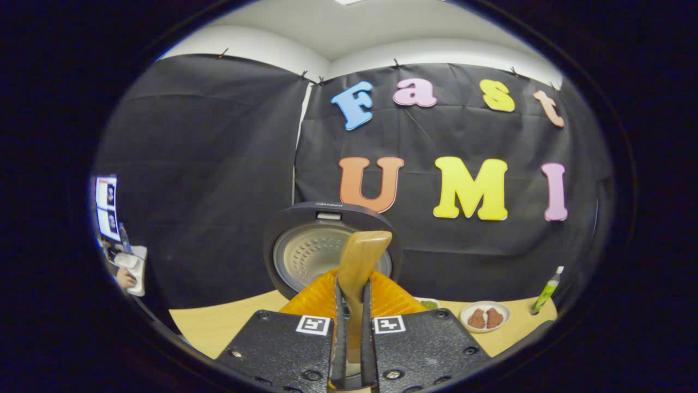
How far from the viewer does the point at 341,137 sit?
87.4cm

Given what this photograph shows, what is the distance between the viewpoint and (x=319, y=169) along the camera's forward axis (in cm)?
88.6

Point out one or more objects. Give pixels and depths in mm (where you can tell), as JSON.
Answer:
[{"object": "wooden spoon", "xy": [361, 256], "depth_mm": 99}, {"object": "cooker lid", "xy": [316, 245], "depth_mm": 242}, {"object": "green bottle", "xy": [546, 292]}]

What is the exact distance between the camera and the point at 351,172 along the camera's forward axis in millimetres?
833

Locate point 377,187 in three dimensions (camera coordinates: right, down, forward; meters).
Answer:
(0.127, -0.065, 0.785)

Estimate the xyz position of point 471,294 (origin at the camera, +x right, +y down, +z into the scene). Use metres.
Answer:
(0.554, 0.485, 0.530)

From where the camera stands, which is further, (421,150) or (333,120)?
(333,120)

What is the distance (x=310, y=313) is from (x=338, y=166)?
2.725ft

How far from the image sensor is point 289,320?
58 millimetres

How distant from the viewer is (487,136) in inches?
21.75

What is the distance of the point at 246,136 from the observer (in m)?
0.73

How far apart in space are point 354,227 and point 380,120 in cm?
76.6

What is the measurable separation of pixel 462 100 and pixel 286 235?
948 millimetres

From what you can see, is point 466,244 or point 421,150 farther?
point 421,150

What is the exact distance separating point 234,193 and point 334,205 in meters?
0.73

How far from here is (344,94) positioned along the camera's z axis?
852mm

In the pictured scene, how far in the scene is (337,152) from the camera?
87.2 cm

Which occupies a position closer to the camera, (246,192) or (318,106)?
(246,192)
